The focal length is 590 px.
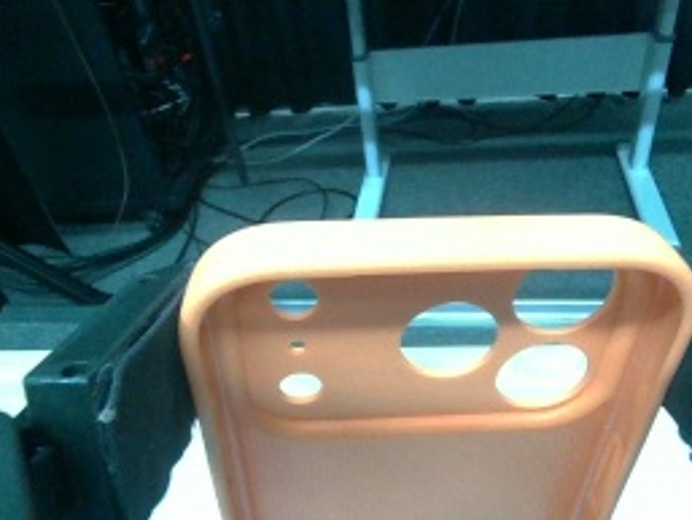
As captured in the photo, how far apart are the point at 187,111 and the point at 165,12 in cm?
31.9

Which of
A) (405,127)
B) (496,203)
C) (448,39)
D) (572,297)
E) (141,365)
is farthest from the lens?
(405,127)

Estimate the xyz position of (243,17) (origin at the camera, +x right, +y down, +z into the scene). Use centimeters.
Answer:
(-33.4, -79.5, 193.4)

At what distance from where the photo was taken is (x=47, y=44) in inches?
49.38

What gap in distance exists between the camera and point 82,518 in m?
0.07

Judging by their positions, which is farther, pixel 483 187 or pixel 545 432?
pixel 483 187

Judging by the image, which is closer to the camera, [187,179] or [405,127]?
[187,179]

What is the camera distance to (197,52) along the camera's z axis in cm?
181.8

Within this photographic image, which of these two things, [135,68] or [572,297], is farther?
[135,68]

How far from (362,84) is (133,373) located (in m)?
1.55

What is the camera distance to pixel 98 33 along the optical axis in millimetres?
1304

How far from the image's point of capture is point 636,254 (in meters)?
0.07

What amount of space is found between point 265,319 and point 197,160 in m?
1.82

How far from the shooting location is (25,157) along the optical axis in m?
1.40

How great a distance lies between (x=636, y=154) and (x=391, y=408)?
166.4 cm

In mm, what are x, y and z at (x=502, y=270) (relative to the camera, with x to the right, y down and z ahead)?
(21, 1, 76)

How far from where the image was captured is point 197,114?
5.928ft

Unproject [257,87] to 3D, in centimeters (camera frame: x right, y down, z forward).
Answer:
(-31.4, -61.3, 209.9)

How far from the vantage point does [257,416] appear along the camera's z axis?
96mm

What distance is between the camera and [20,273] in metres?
1.54

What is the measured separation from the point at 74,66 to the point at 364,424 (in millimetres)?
1416

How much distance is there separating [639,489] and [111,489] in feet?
1.10

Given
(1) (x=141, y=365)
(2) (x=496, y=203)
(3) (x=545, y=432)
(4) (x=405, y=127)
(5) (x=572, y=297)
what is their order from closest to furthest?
(1) (x=141, y=365)
(3) (x=545, y=432)
(5) (x=572, y=297)
(2) (x=496, y=203)
(4) (x=405, y=127)
